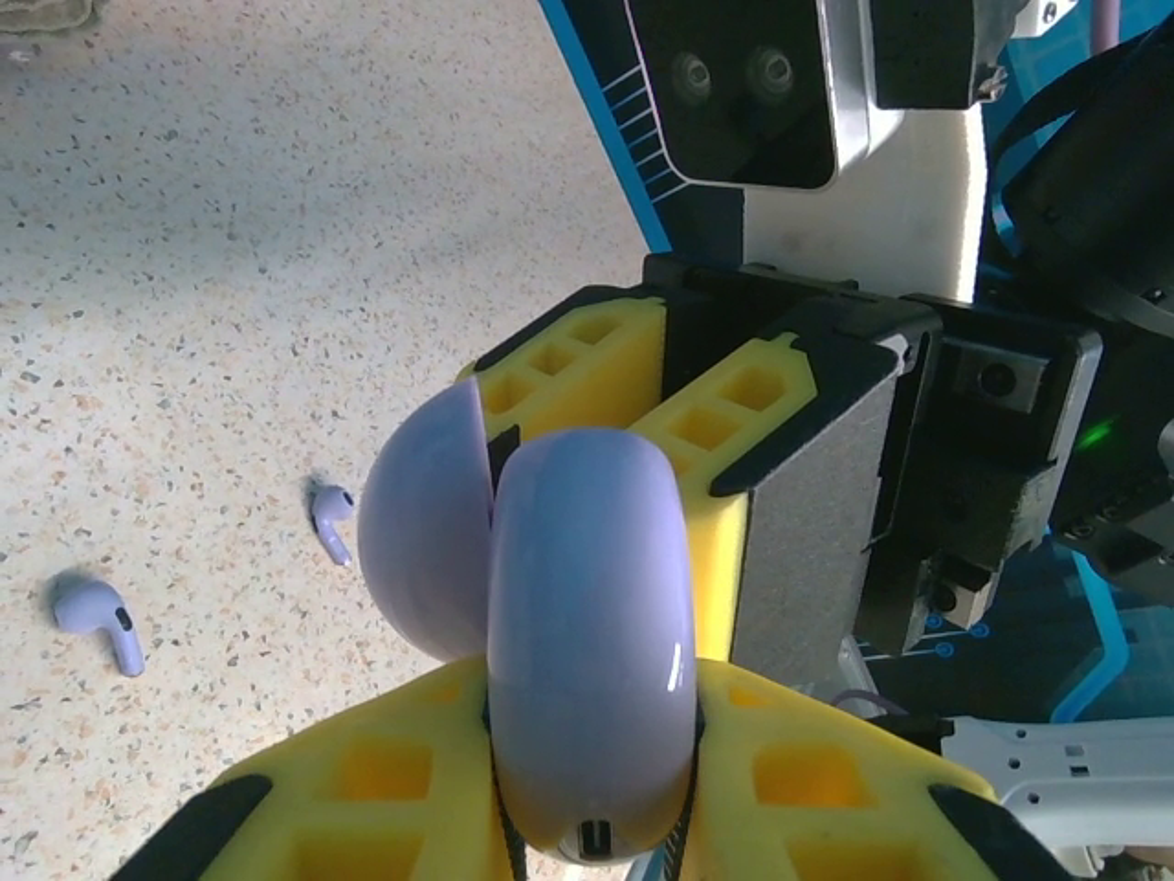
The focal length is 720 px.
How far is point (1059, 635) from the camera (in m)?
0.68
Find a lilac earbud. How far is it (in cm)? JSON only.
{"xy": [87, 606], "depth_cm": 21.0}
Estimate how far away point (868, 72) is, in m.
0.12
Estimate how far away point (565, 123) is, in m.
0.57
